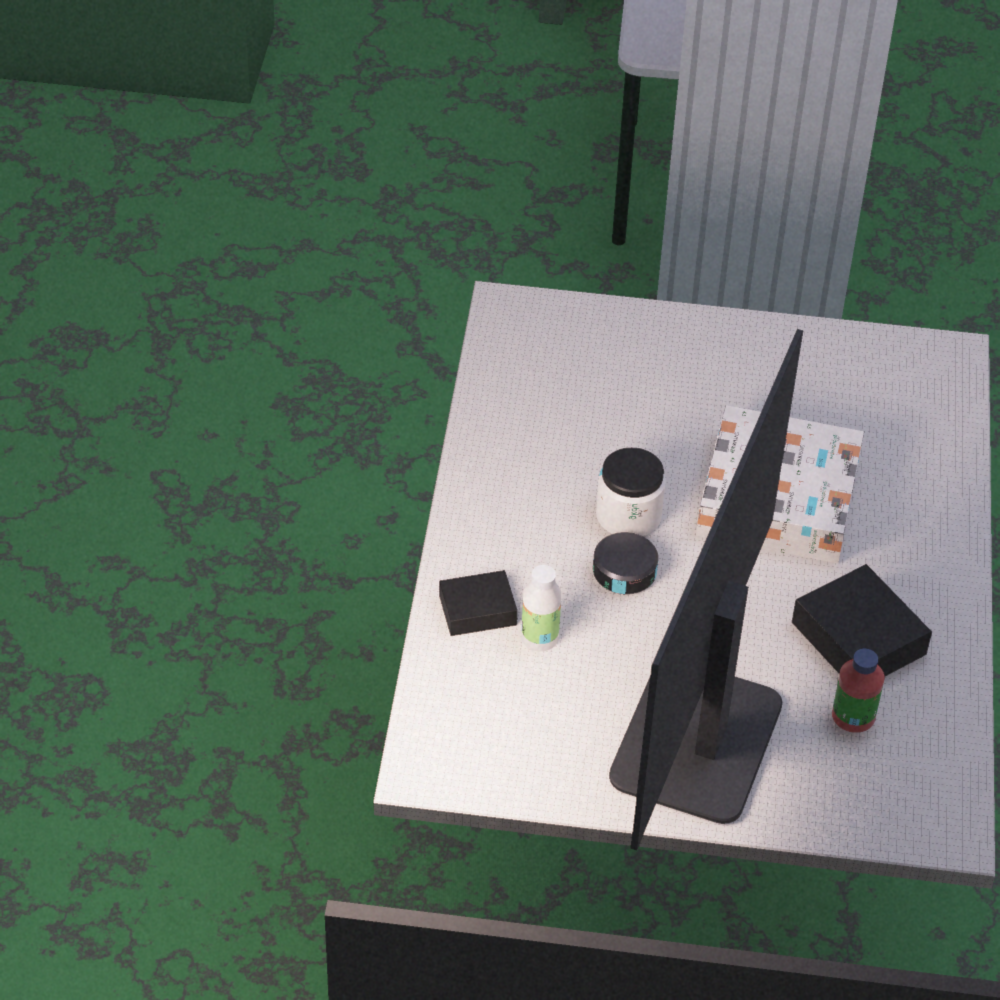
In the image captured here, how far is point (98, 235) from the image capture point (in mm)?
5018

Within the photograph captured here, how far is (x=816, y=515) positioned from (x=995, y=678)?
116.3 centimetres

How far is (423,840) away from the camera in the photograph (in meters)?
4.05

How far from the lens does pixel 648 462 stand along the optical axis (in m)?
3.28

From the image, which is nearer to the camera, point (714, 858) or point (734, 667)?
point (734, 667)

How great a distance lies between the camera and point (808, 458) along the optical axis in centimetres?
334.3

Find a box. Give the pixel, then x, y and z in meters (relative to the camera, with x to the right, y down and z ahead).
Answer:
[477,603], at (-0.029, 0.133, 3.194)

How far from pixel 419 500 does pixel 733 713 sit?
1.53 meters

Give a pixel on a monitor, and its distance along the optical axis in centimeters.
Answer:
(711, 652), 291.9 centimeters

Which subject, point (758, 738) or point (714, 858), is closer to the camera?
point (758, 738)

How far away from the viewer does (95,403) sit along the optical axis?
15.418ft

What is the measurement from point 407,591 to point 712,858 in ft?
2.48

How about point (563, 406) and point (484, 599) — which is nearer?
point (484, 599)

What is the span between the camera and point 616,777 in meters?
3.04

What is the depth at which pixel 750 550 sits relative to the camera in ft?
9.96

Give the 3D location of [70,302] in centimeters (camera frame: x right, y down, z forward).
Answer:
(-84.3, -38.8, 488.4)

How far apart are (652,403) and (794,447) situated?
23.6cm

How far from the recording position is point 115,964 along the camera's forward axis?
12.725ft

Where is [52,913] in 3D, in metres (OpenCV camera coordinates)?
(-0.709, 0.655, 3.938)
